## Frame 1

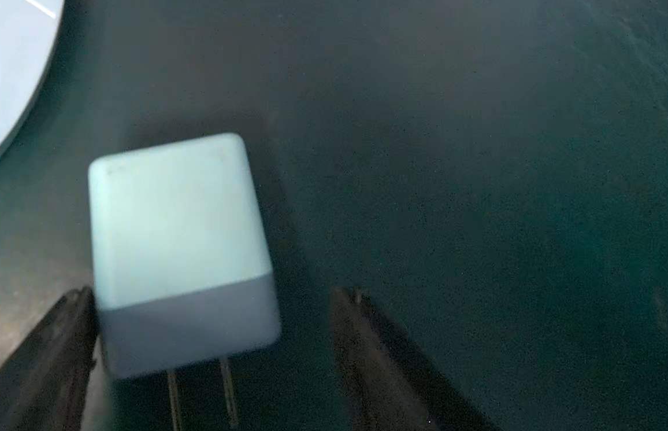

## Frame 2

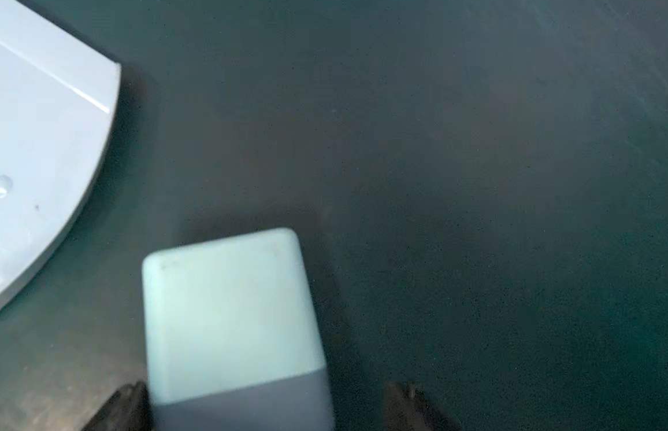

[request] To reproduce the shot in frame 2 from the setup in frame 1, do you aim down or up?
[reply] up
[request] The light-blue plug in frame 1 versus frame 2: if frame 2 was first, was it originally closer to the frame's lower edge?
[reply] yes
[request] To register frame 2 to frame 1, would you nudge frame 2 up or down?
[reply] up
